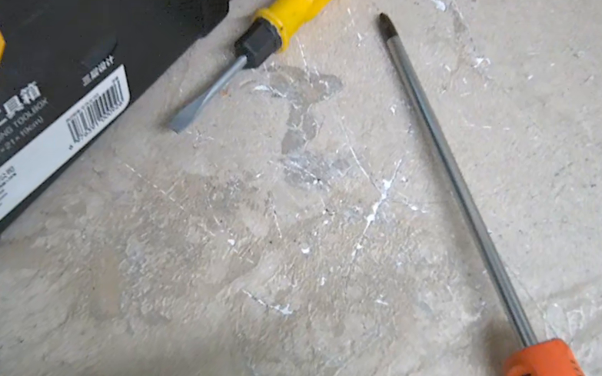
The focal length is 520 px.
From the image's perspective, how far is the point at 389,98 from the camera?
0.226 metres

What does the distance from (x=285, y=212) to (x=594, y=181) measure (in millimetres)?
127

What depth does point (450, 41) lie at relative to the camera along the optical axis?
244 millimetres

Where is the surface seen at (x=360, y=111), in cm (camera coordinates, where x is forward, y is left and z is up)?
(22.3, -2.5, 3.0)

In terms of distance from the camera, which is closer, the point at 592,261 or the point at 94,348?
the point at 94,348

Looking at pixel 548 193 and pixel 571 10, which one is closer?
pixel 548 193

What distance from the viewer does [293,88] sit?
22.6cm

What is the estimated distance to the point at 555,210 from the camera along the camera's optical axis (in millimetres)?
207

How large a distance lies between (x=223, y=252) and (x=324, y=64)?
0.093 m

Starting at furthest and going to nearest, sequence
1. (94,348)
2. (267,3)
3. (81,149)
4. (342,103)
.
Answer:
(267,3) > (342,103) > (81,149) > (94,348)

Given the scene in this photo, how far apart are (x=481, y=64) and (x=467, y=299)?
0.105 m

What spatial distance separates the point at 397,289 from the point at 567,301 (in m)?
0.064

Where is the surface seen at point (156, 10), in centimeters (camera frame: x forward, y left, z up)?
(19.1, 5.2, 5.9)

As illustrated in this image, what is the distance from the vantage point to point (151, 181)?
0.201 meters

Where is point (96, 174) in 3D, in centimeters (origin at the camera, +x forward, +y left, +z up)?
(20.1, 7.9, 0.4)

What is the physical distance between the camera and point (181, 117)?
0.199 m

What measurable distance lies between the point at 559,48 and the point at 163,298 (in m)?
0.205

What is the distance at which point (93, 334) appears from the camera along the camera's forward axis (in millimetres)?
173

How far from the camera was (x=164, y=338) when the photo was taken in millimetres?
174

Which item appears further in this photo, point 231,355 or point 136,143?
point 136,143

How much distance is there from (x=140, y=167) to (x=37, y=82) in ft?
0.174

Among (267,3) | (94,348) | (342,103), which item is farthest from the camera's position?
(267,3)

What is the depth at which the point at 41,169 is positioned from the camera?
0.180 m
